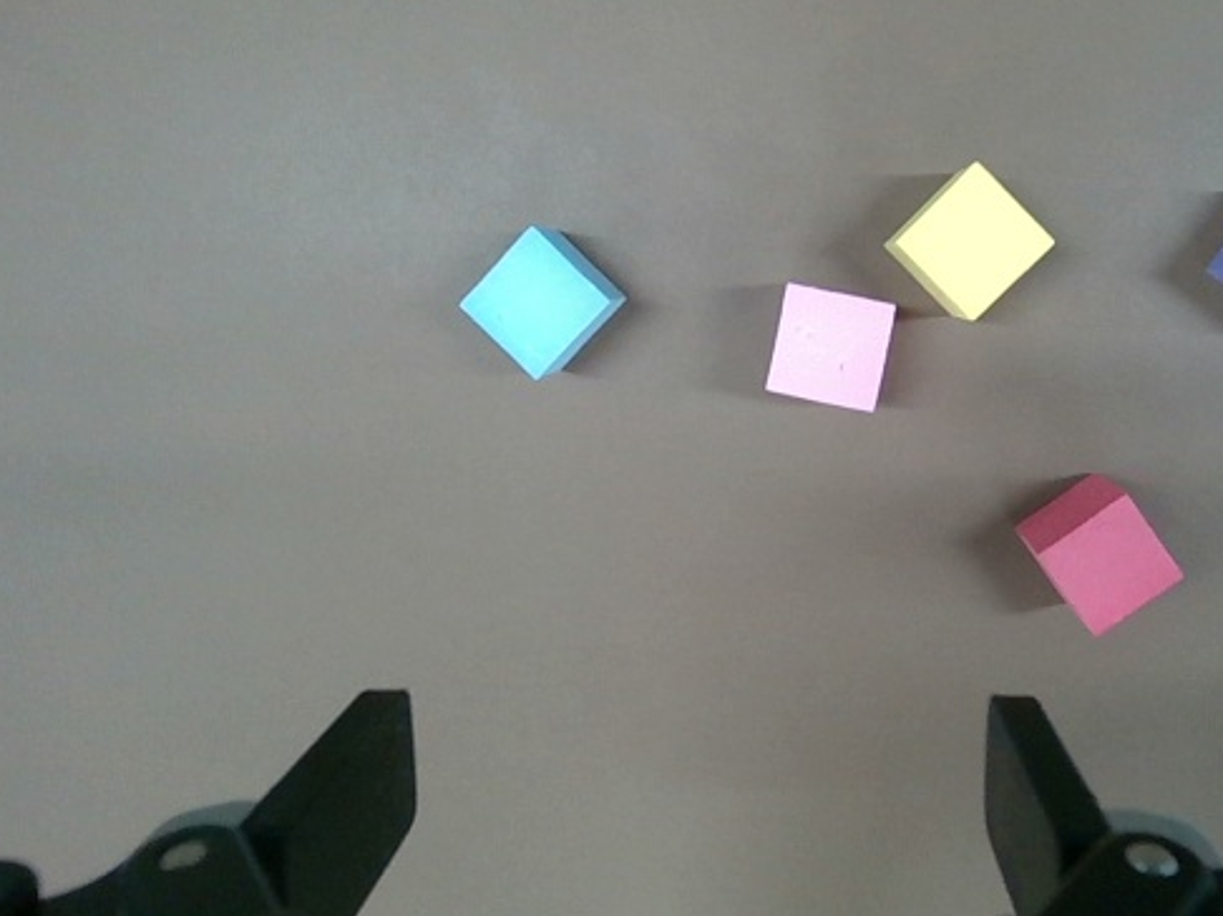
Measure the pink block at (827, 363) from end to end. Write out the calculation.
Real size ≈ 6.0 cm
Edge pixels: (819, 402), (842, 294)
Size in the image = √((842 − 819)² + (402 − 294)²) = 110 px
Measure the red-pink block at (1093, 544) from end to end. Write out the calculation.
Real size ≈ 7.6 cm
Edge pixels: (1060, 497), (1138, 608)
Size in the image = √((1138 − 1060)² + (608 − 497)²) = 136 px
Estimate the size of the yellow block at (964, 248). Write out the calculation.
Real size ≈ 6.6 cm
Edge pixels: (925, 288), (1014, 199)
Size in the image = √((1014 − 925)² + (288 − 199)²) = 126 px
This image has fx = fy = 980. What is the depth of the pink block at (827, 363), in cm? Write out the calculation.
Distance from the camera = focal length × real size ÷ size in the image = 980 × 6.0 ÷ 110 = 53.5 cm
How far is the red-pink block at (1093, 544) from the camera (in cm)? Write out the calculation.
Distance from the camera = focal length × real size ÷ size in the image = 980 × 7.6 ÷ 136 = 54.8 cm
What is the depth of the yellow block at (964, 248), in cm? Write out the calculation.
Distance from the camera = focal length × real size ÷ size in the image = 980 × 6.6 ÷ 126 = 51.3 cm
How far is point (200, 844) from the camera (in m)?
0.104
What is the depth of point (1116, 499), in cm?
54.1
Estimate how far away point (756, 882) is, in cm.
63.2
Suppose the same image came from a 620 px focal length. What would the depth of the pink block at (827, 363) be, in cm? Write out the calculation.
Distance from the camera = focal length × real size ÷ size in the image = 620 × 6.0 ÷ 110 = 33.8 cm
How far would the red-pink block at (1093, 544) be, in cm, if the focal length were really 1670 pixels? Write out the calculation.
Distance from the camera = focal length × real size ÷ size in the image = 1670 × 7.6 ÷ 136 = 93.3 cm
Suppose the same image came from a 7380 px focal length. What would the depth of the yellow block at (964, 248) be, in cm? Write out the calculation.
Distance from the camera = focal length × real size ÷ size in the image = 7380 × 6.6 ÷ 126 = 386.6 cm
